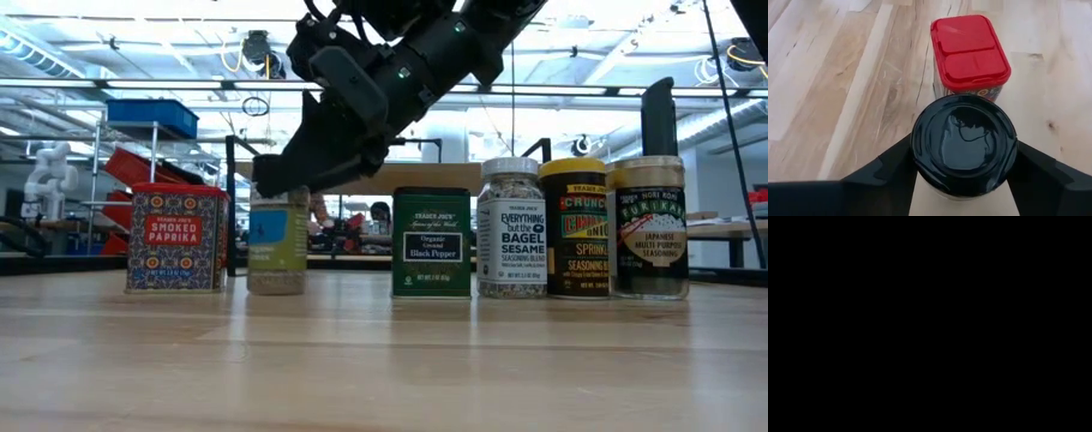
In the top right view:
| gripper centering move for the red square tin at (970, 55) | 0.8 centimetres right, 4.4 centimetres up. |
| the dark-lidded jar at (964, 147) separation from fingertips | 2.7 centimetres. |
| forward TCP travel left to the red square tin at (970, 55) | 4.1 centimetres. |
